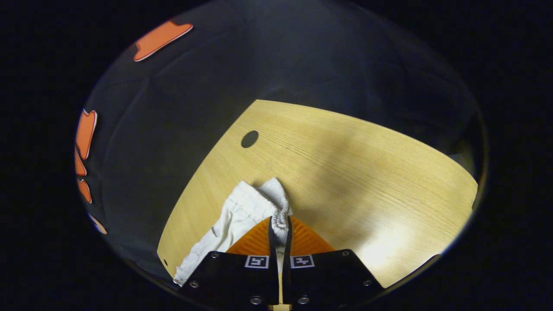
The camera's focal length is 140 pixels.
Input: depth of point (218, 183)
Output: Roughly 326mm.
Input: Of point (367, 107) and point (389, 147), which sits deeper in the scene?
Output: Point (367, 107).
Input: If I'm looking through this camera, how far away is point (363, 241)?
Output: Roughly 118mm.
